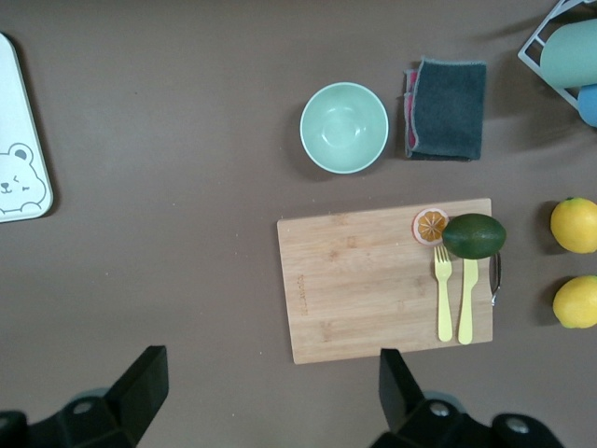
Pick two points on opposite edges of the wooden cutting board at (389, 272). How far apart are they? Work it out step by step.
Real size ≈ 22.9 cm
Endpoints: (383, 209), (398, 348)
Size in pixels = √((398 - 383)² + (348 - 209)²) = 140 px
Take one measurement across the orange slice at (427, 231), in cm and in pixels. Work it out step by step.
Real size ≈ 5.6 cm
Endpoints: (423, 244), (435, 208)
Size in pixels = √((435 - 423)² + (244 - 208)²) = 38 px
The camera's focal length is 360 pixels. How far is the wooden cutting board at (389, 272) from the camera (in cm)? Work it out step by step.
Depth = focal length × real size / size in pixels = 360 × 22.9 / 140 = 58.9 cm
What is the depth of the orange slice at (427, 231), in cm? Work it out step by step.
Depth = focal length × real size / size in pixels = 360 × 5.6 / 38 = 53.1 cm
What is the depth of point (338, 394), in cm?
61.1
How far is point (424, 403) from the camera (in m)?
0.109
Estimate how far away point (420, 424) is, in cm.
9.9
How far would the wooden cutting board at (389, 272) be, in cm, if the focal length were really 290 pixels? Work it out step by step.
Depth = focal length × real size / size in pixels = 290 × 22.9 / 140 = 47.4 cm
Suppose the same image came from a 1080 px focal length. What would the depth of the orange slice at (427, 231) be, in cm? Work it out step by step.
Depth = focal length × real size / size in pixels = 1080 × 5.6 / 38 = 159.2 cm
